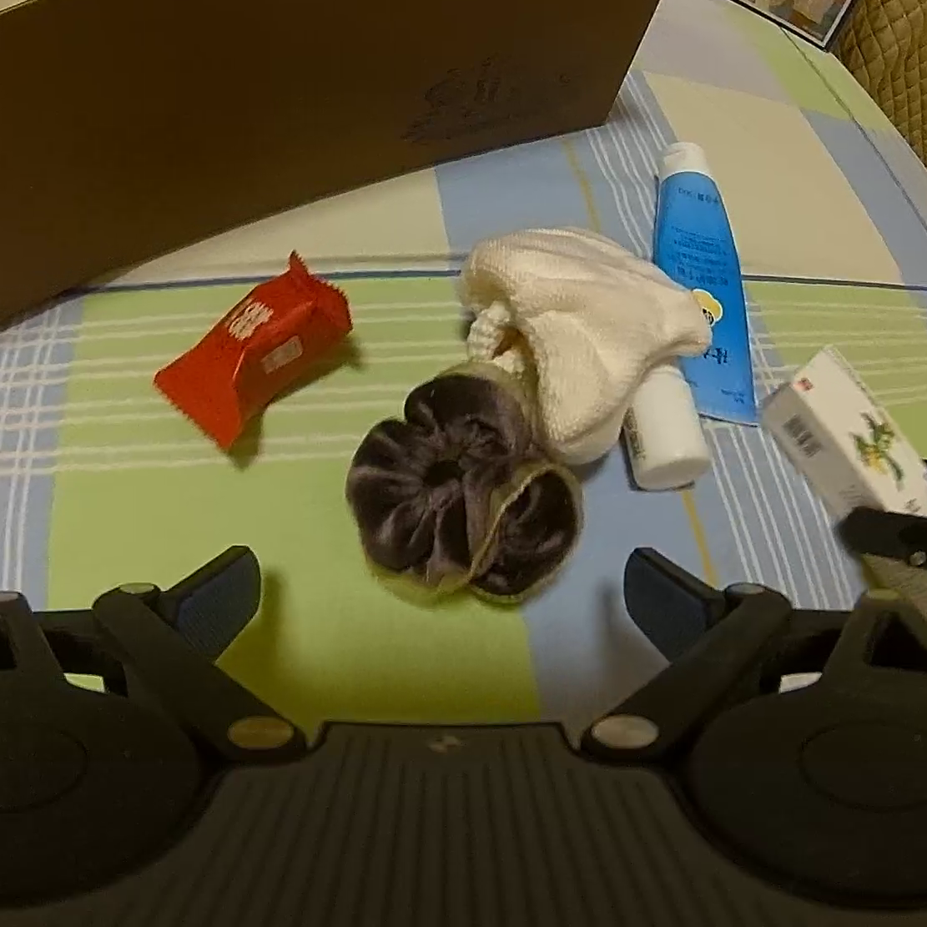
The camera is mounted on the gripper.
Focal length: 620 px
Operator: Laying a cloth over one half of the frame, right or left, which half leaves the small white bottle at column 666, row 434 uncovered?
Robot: Left
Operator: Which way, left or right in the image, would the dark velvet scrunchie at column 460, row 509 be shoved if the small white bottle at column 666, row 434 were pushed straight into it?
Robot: Left
